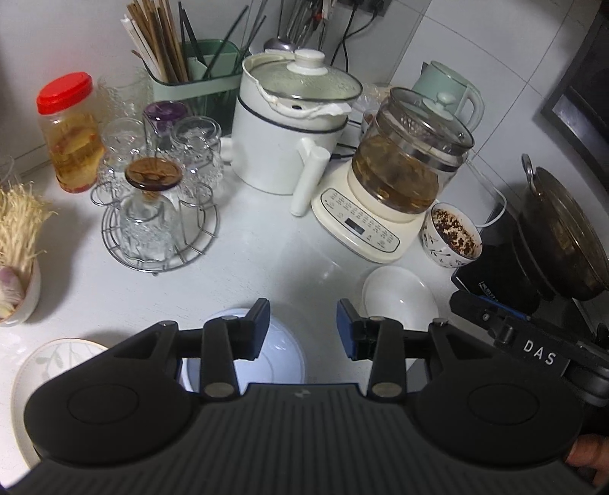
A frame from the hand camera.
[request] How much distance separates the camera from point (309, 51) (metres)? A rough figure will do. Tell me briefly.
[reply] Depth: 0.33 metres.
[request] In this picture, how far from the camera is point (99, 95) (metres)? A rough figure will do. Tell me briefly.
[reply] 0.29 metres.
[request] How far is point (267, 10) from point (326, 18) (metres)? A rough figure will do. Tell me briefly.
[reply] Roughly 0.11 metres.
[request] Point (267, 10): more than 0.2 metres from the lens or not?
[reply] Yep
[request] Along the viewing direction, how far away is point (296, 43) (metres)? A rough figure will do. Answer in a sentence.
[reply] I'd estimate 0.42 metres.
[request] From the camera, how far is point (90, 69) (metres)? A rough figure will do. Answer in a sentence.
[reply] The depth is 0.29 metres.
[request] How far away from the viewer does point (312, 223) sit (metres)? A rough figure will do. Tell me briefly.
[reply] Depth: 0.44 metres.
